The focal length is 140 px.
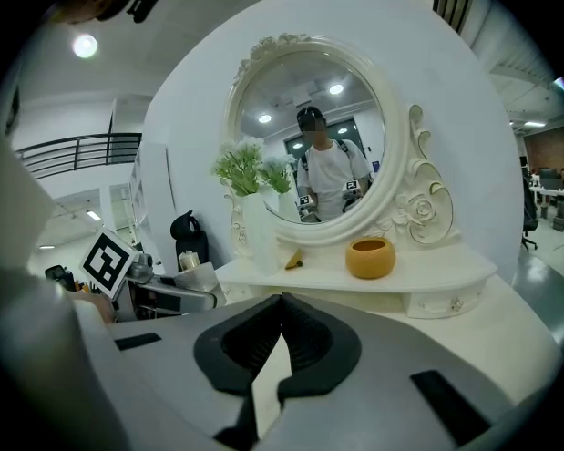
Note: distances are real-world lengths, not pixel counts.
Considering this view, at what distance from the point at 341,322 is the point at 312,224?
306 mm

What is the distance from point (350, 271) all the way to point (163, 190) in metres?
1.356

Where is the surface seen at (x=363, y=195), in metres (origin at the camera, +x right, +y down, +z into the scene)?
(0.188, -0.070, 0.287)

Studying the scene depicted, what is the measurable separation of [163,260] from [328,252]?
118.2 centimetres

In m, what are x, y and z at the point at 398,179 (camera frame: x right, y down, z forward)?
(0.238, -0.094, 0.223)

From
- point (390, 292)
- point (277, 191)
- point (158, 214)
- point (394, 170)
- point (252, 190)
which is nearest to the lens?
point (390, 292)

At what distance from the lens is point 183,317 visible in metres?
0.064

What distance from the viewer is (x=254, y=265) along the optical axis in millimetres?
431

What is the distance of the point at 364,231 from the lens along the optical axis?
28.8 centimetres

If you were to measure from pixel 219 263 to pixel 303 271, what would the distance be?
0.637 metres

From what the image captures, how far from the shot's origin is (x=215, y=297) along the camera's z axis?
166 mm

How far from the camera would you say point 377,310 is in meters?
0.227

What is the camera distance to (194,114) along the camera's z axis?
63.9cm

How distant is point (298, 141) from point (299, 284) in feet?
1.244

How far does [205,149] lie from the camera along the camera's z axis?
24.54 inches

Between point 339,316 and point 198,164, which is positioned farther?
point 198,164

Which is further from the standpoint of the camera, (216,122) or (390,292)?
(216,122)

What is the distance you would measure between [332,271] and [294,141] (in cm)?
36.6

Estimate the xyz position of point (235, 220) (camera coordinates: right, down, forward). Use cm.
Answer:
(-16.9, -1.7, 48.6)

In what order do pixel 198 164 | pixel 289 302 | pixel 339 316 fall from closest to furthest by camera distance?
pixel 339 316, pixel 289 302, pixel 198 164

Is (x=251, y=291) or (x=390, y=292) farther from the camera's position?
(x=251, y=291)

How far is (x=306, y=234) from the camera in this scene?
351mm

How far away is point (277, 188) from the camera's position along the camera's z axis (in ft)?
1.537
